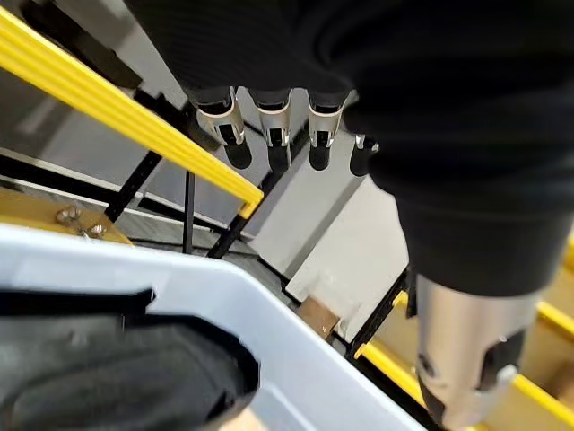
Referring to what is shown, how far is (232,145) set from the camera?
6.77 inches

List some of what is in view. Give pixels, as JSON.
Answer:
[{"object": "metal bracket", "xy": [332, 241]}]

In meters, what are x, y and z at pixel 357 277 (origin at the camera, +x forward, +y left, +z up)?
(1.334, -0.305, -0.221)

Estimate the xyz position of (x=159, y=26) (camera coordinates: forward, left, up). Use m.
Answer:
(0.071, 0.034, 0.052)

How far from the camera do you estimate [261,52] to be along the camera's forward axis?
2.78 inches

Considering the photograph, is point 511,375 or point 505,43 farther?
point 511,375

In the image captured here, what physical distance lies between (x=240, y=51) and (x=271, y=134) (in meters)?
0.107

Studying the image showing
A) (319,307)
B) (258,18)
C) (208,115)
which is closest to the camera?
(258,18)

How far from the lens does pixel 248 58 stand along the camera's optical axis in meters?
0.074

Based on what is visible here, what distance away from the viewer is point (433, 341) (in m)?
0.070

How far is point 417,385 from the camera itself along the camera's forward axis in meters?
1.039

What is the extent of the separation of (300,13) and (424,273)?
60 mm

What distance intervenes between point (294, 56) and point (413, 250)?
5.4cm

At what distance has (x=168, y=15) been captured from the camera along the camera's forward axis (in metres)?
0.067

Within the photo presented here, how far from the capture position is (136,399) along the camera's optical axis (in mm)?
195

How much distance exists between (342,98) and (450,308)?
0.109 m

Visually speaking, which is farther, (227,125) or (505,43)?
(227,125)

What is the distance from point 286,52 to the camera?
0.223 ft
